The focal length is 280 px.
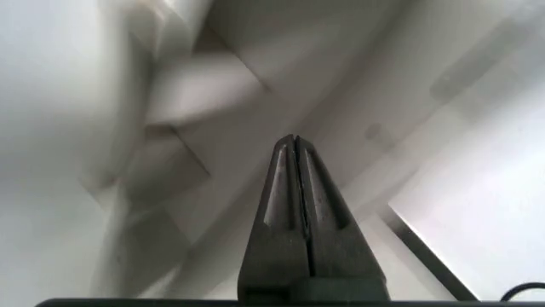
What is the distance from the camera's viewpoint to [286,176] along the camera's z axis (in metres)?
0.088
